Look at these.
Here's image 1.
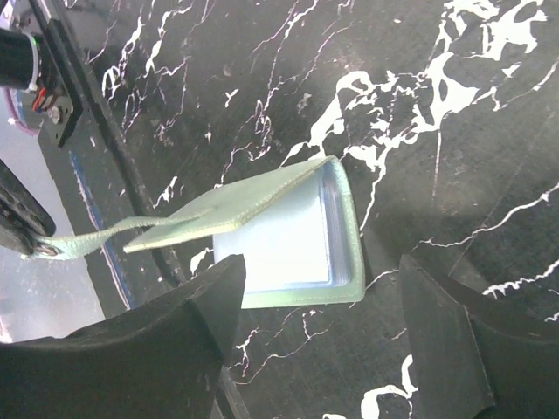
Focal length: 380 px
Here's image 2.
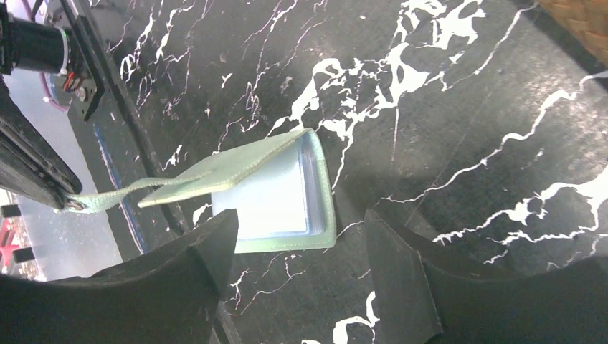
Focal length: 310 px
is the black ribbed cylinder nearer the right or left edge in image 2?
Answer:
left
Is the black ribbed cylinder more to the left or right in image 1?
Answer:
left
